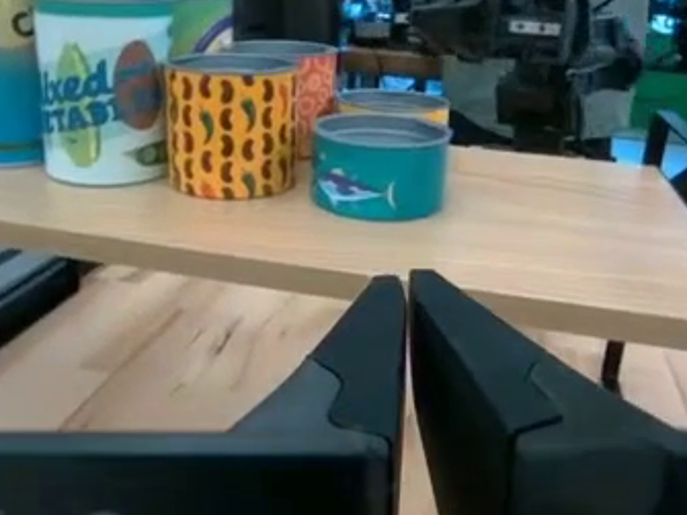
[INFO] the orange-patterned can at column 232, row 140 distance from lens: 29.5 centimetres
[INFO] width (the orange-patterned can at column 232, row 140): 5.7 centimetres
